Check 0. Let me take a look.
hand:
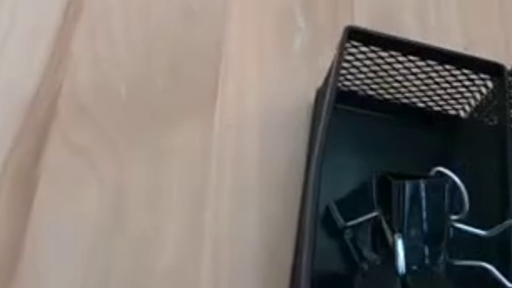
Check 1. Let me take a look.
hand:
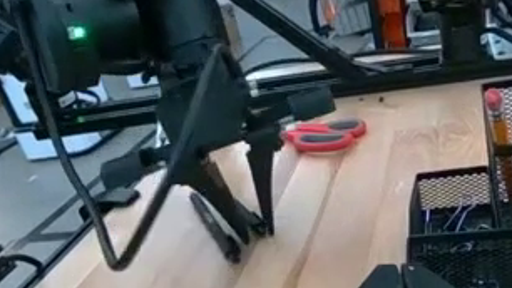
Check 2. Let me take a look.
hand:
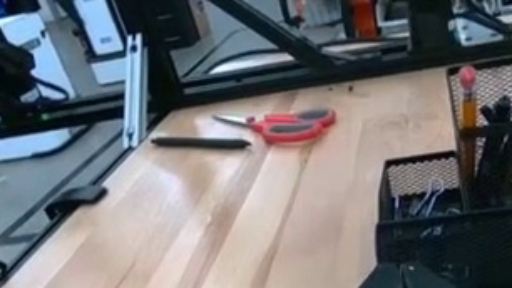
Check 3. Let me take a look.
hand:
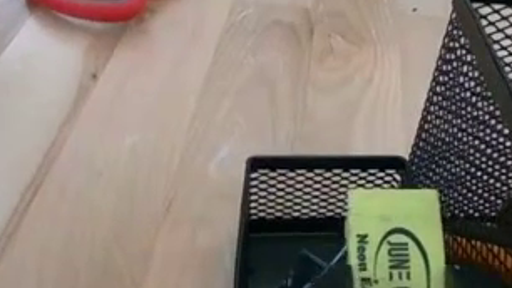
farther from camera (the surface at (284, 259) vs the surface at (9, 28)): The surface at (9, 28)
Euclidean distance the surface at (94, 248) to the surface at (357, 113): 11.2 centimeters
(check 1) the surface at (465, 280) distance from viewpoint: 28.4 centimeters
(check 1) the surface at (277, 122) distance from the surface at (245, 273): 11.7 centimeters
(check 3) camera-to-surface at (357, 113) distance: 22.2 centimeters
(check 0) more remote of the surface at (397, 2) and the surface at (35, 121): The surface at (397, 2)
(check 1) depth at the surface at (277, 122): 42.3 centimeters
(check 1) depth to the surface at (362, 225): 42.0 centimeters
